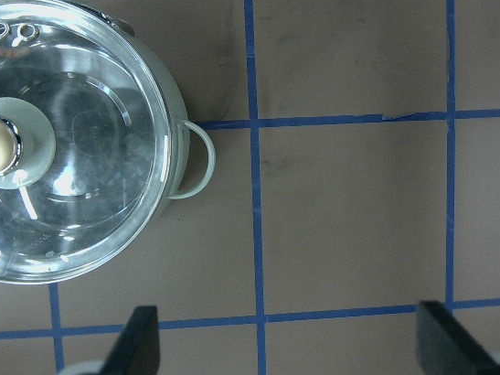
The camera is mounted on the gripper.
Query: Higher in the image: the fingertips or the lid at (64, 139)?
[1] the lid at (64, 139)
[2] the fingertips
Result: 1
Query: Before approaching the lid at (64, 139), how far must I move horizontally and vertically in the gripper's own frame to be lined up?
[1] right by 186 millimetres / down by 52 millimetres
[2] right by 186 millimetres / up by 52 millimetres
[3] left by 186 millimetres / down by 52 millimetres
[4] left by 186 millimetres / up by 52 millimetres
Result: 4
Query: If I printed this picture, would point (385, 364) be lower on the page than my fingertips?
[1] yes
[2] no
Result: 1
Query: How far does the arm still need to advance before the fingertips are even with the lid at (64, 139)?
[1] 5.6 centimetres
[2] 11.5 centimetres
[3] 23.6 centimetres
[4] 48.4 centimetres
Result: 3
